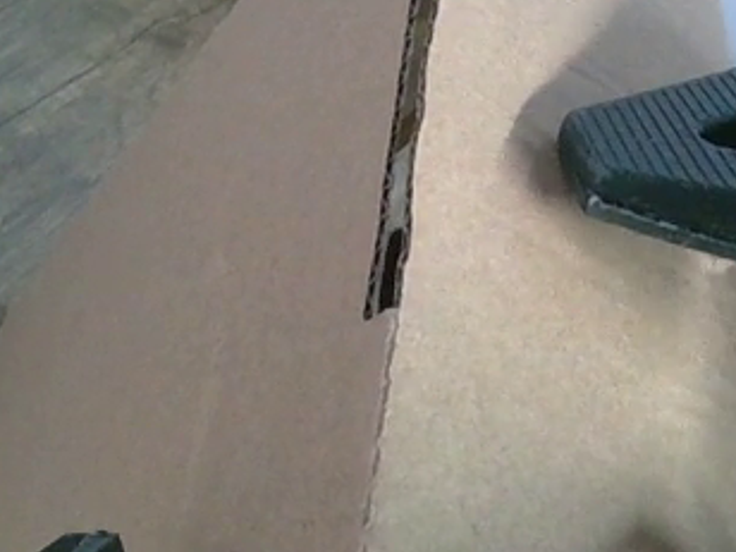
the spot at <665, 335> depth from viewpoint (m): 0.106
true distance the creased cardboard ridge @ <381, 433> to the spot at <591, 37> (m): 0.073
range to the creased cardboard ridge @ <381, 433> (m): 0.083
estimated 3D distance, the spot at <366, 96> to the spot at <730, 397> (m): 0.058
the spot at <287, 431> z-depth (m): 0.098
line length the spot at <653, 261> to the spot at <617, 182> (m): 0.014
